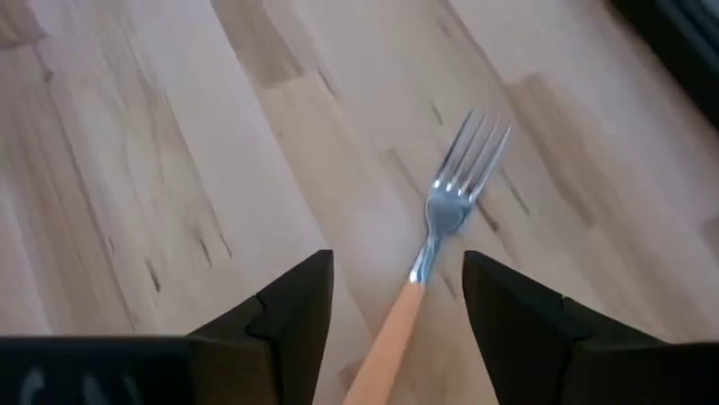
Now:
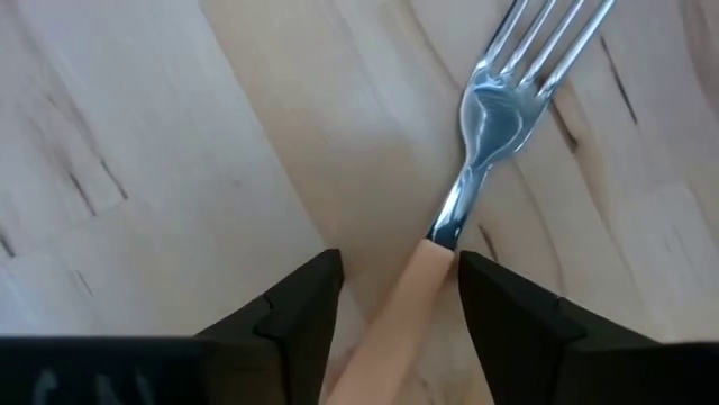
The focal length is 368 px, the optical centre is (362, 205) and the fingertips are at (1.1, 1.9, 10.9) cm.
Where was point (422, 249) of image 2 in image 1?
[408, 284]
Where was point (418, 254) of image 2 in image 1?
[405, 288]
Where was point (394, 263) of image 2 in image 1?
[389, 300]
